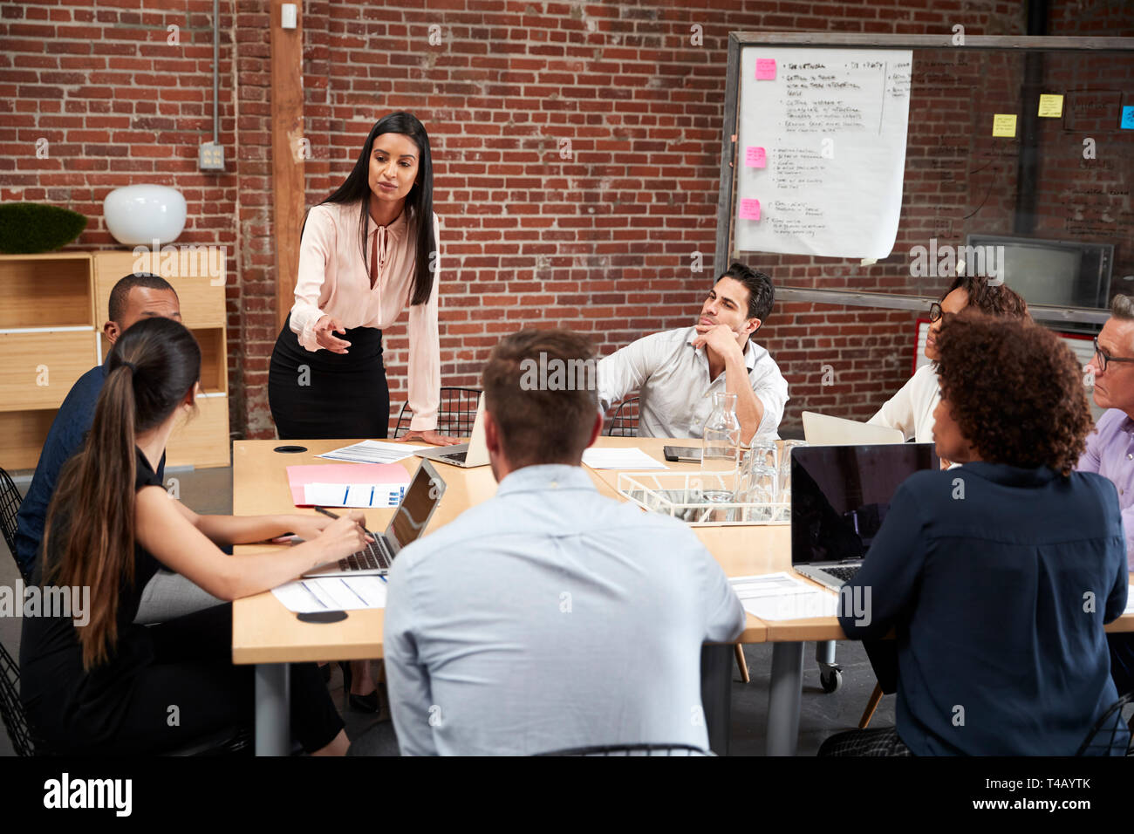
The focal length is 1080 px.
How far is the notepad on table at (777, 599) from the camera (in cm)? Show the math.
Edge pixels: (740, 601), (836, 593)
Actual size ≈ 18.3 cm
Apparent size = √((836 − 740)² + (601 − 593)²) = 96 px
Distance from the camera = focal length × actual size / apparent size = 1080 × 18.3 / 96 = 205.9 cm
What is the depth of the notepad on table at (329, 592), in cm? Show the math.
Edge pixels: (272, 594), (386, 586)
Actual size ≈ 21.4 cm
Apparent size = √((386 − 272)² + (594 − 586)²) = 114 px
Distance from the camera = focal length × actual size / apparent size = 1080 × 21.4 / 114 = 202.7 cm
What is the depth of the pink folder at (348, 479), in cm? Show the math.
Edge pixels: (288, 481), (409, 481)
Actual size ≈ 32.2 cm
Apparent size = 409 − 288 = 121 px
Distance from the camera = focal length × actual size / apparent size = 1080 × 32.2 / 121 = 287.4 cm
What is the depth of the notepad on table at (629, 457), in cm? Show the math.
Edge pixels: (582, 461), (659, 462)
Actual size ≈ 22.3 cm
Apparent size = √((659 − 582)² + (462 − 461)²) = 77 px
Distance from the camera = focal length × actual size / apparent size = 1080 × 22.3 / 77 = 312.8 cm
